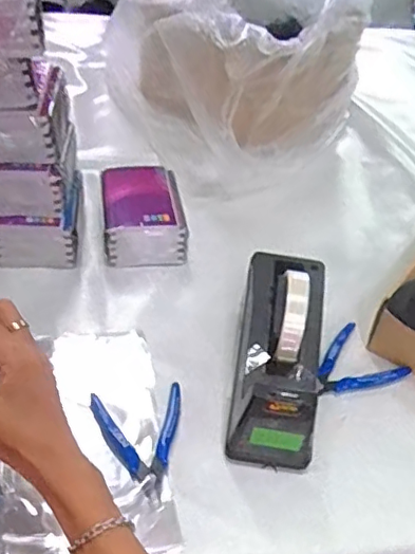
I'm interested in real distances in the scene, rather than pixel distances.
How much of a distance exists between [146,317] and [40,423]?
271 millimetres

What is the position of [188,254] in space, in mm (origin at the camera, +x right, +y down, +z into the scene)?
(-22, -25, 703)

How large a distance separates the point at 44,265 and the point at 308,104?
0.471m

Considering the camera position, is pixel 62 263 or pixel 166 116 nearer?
pixel 62 263

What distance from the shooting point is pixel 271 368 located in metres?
0.524

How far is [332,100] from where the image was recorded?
945mm

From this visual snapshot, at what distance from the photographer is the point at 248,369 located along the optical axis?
522mm

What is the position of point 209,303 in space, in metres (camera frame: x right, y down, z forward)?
(0.002, 0.030, 0.647)

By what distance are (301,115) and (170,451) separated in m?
0.583

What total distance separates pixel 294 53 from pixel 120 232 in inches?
13.14

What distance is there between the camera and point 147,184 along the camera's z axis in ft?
2.378

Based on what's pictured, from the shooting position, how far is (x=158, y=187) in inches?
28.41

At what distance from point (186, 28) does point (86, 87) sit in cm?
26.0

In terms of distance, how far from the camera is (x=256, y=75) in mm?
778

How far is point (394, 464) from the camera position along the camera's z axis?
0.537 meters

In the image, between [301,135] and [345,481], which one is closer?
[345,481]

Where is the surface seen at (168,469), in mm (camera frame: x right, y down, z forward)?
(-34, 168, 501)

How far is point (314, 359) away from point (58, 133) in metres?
0.347

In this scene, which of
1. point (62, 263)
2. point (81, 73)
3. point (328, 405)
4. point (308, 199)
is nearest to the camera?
point (328, 405)

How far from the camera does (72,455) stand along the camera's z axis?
1.250ft

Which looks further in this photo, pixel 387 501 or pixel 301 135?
pixel 301 135

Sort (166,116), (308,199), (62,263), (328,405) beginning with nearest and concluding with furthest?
(328,405) → (62,263) → (308,199) → (166,116)

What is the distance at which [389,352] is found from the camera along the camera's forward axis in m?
0.621
